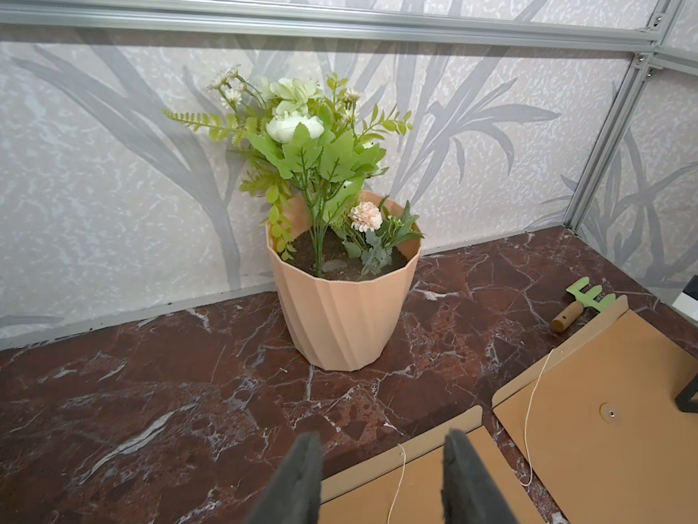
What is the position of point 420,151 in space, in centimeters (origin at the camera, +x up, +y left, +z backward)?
(18.8, -13.2, -63.5)

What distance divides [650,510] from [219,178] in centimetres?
66.0

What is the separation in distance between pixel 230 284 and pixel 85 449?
281mm

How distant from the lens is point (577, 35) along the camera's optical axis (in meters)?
0.560

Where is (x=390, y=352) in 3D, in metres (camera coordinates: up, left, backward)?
(-0.127, -0.066, -0.547)

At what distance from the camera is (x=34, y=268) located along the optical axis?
1.732 feet

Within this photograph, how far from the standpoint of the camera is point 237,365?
52.7 cm

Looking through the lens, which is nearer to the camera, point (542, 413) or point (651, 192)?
point (542, 413)

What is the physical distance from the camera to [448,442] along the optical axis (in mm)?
90

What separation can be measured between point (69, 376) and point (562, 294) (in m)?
0.789

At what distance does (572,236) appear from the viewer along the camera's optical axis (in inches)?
31.51

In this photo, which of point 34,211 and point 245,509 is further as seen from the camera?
point 34,211

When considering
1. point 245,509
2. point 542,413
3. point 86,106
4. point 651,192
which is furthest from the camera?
point 651,192

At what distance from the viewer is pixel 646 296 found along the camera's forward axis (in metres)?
0.657

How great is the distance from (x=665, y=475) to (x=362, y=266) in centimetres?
42.0

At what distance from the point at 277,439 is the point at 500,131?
24.45 inches

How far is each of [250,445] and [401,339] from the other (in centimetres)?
24.8

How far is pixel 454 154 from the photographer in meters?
0.663

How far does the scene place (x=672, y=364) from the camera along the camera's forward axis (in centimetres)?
44.4

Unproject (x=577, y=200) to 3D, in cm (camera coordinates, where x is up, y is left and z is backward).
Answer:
(14.4, -57.5, -84.5)

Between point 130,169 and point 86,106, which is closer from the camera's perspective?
point 86,106

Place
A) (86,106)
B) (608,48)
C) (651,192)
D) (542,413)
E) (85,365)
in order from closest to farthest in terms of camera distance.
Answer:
(86,106) → (542,413) → (85,365) → (608,48) → (651,192)

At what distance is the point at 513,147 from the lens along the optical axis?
0.701 m
